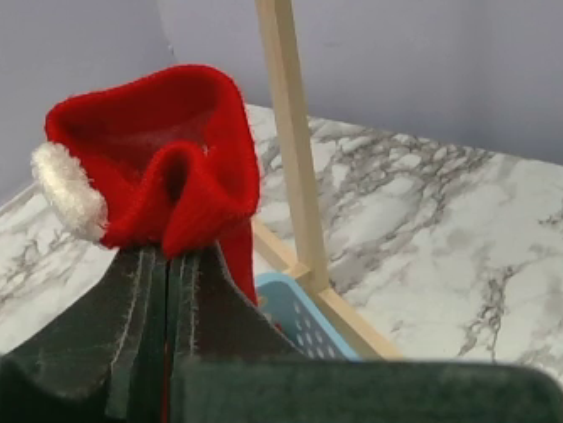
(1) distance from camera to the surface at (486, 54)?
Solution: 673 millimeters or so.
(2) Please give distance of the surface at (486, 54) from the surface at (0, 108).
Solution: That's roughly 517 millimeters.
(3) Let me know the depth of the surface at (326, 176).
Solution: The camera is 689 millimeters from the surface at (326, 176).
(4) Guess how far the surface at (533, 12) is from the lens.
Solution: About 623 millimeters.
(5) Let me know the depth of the surface at (506, 150).
Solution: 729 millimeters or so.
